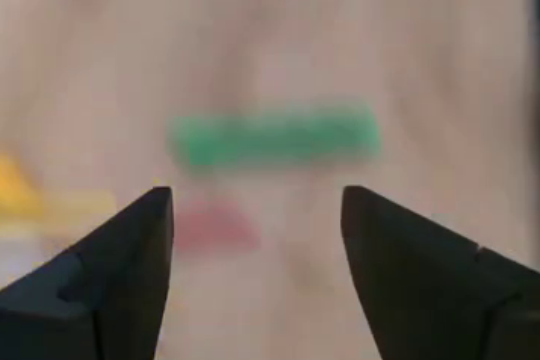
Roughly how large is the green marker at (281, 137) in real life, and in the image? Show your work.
Physical size ≈ 13.0 cm
Edge pixels: (173, 145), (375, 131)
Size in the image = sqrt((375 - 173)^2 + (145 - 131)^2) = 202 px
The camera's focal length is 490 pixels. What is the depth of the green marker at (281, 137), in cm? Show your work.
Depth = focal length * physical size / size in the image = 490 * 13.0 / 202 = 31.5 cm
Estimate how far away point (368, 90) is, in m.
0.330
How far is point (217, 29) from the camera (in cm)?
33.7
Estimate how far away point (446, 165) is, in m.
0.311
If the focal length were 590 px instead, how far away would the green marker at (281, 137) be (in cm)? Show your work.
Depth = focal length * physical size / size in the image = 590 * 13.0 / 202 = 38.0 cm
